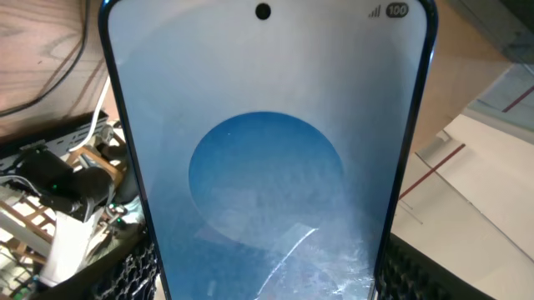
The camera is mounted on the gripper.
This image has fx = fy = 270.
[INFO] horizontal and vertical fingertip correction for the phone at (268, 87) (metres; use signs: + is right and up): [+0.001, +0.057]
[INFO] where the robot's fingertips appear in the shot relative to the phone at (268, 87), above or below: below
